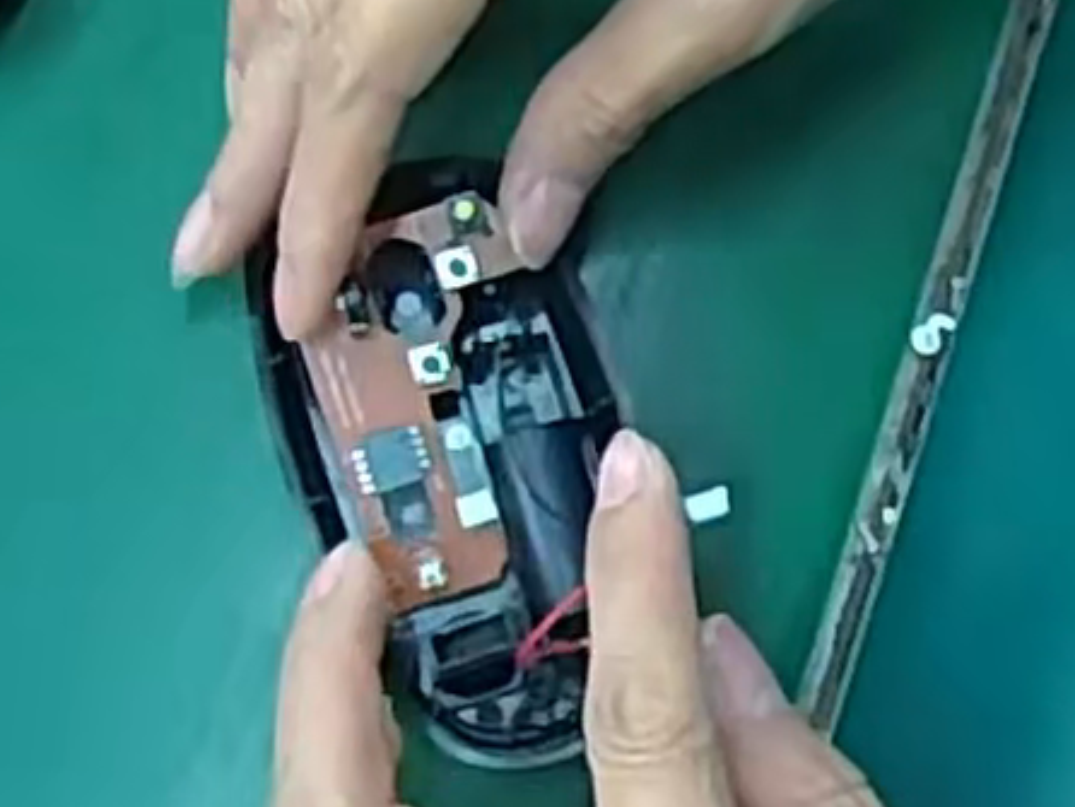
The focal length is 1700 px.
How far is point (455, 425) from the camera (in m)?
0.280
